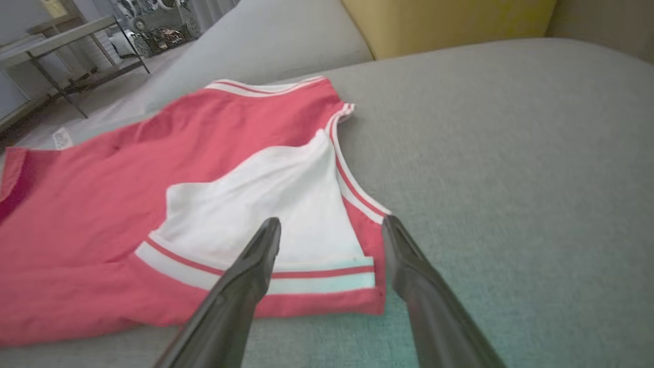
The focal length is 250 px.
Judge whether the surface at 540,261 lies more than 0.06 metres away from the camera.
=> Yep
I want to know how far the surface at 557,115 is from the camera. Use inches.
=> 8.1 inches
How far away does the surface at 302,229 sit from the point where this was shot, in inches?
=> 6.3 inches
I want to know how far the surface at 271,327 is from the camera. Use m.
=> 0.140 metres
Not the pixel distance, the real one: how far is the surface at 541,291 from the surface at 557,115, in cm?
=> 16.7 centimetres
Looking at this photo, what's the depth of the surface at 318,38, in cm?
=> 57.5 centimetres
